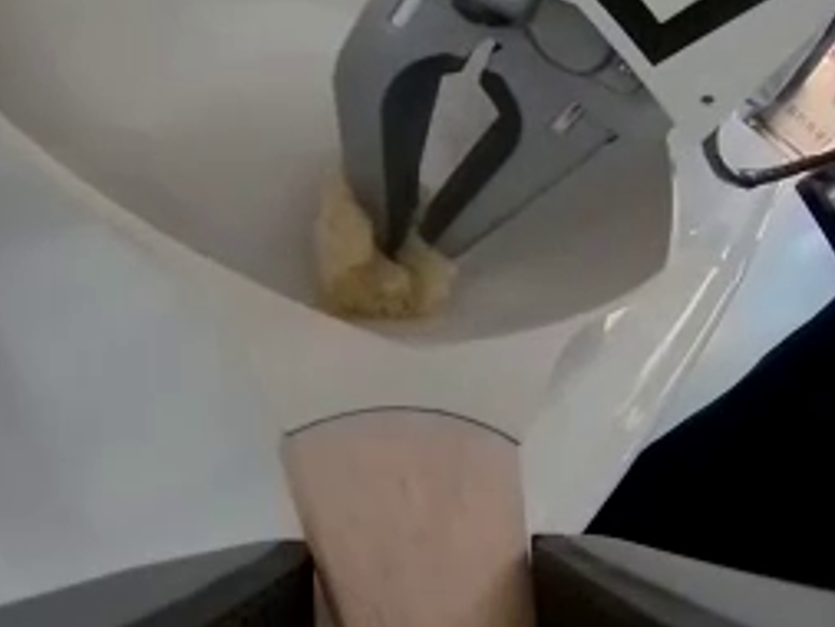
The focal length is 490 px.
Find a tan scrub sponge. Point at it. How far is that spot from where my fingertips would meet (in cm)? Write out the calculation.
Where the fingertips would meet: pixel (458, 516), depth ≈ 11.0 cm
Tan scrub sponge: pixel (364, 285), depth ≈ 18.8 cm
Forward = object depth - fingertip depth = 18.8 - 11.0 = 7.8 cm
Right of the fingertips ≈ -3.1 cm
Down from the fingertips ≈ -5.5 cm
Straight-line distance = √(forward² + right² + down²) = √(7.8² + (-3.1)² + (-5.5)²) = 10.0 cm
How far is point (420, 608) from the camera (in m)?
0.08
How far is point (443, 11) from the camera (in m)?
0.14
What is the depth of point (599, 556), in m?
0.08
